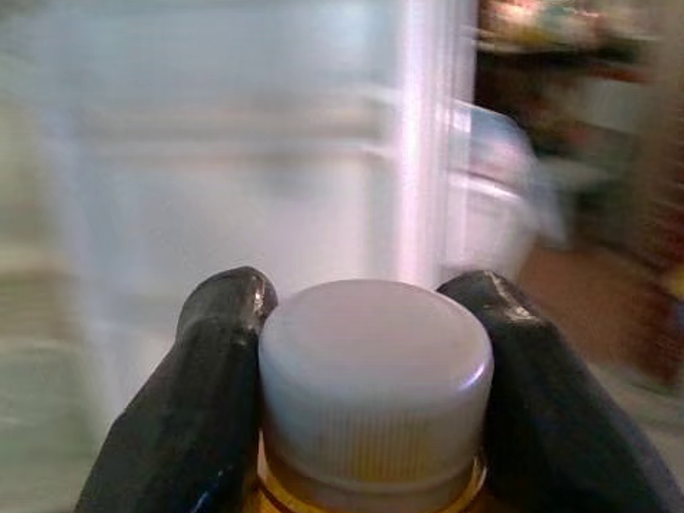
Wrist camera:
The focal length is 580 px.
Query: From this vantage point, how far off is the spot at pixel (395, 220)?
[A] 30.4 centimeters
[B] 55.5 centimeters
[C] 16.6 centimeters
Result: B
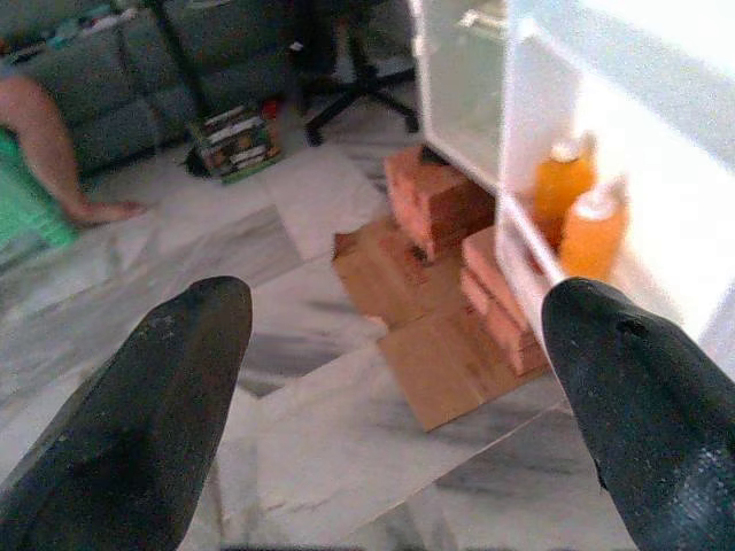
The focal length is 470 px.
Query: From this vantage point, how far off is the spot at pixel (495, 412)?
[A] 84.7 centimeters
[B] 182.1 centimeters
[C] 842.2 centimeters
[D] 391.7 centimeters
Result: A
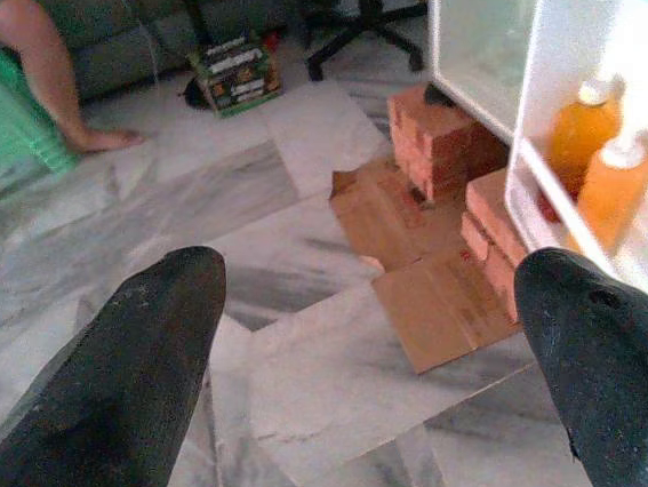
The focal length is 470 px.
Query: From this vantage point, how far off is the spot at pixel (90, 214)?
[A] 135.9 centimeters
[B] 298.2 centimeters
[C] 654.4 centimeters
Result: A
